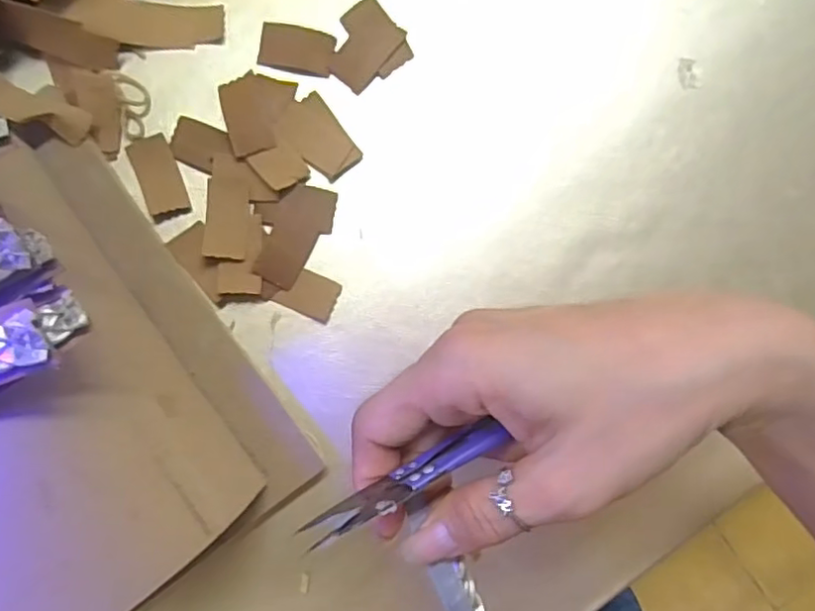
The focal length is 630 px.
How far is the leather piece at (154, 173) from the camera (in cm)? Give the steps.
Edges: (142, 137), (173, 218)
Real size ≈ 4.0 cm
Apparent size = sqrt((173 - 142)^2 + (218 - 137)^2) = 87 px
Depth = focal length * real size / apparent size = 630 * 4.0 / 87 = 29.0 cm
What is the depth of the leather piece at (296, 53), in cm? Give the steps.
Edges: (259, 42), (335, 57)
Real size ≈ 3.5 cm
Apparent size = sqrt((335 - 259)^2 + (57 - 42)^2) = 77 px
Depth = focal length * real size / apparent size = 630 * 3.5 / 77 = 28.6 cm
